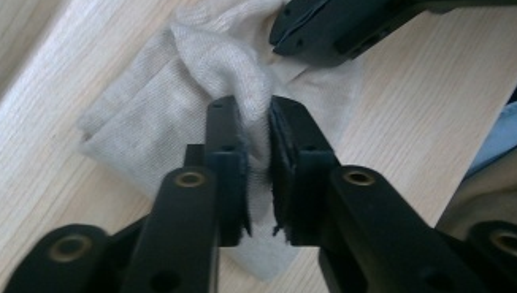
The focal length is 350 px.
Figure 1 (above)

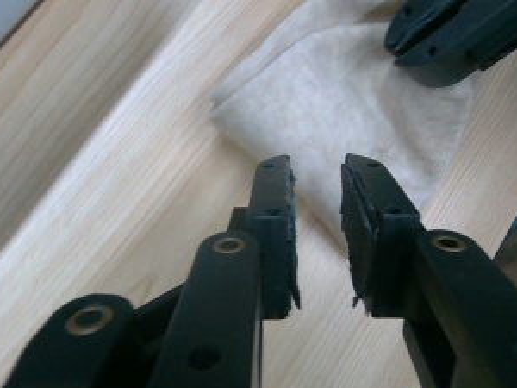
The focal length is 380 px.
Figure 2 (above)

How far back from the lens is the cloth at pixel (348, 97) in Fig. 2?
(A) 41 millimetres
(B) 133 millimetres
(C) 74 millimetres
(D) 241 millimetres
B
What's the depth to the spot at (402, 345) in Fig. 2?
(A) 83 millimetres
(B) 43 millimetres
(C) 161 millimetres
C
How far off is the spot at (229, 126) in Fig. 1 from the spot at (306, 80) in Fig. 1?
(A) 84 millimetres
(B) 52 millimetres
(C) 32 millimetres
B
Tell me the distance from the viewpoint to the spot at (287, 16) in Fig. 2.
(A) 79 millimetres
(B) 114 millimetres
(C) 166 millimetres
C
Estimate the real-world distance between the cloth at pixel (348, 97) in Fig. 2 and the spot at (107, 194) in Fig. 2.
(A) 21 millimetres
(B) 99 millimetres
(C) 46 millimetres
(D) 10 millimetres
B
